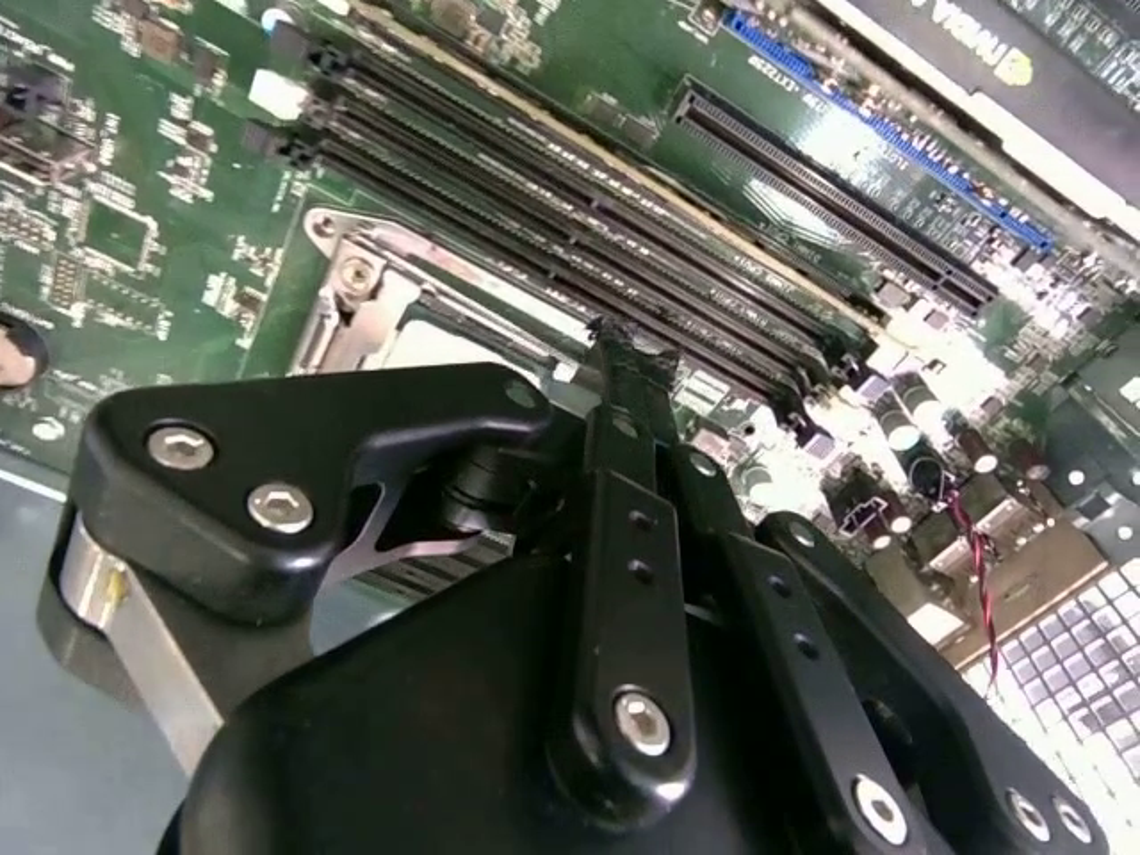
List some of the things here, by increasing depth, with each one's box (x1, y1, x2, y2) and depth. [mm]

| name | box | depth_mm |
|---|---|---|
| green motherboard | [0, 0, 1136, 472] | 176 |
| red and black wire | [946, 488, 999, 689] | 188 |

